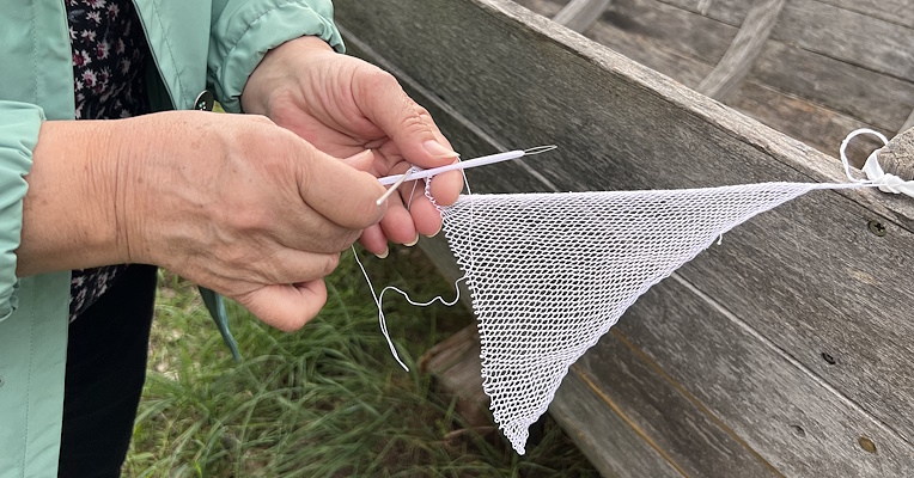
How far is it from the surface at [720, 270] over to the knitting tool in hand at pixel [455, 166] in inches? 6.7 inches
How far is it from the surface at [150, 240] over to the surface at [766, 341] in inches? 13.3 inches
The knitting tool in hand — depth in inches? 19.4 inches
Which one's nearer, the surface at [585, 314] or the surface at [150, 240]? The surface at [150, 240]
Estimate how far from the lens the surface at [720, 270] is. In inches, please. 21.0 inches
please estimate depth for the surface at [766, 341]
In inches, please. 20.5 inches
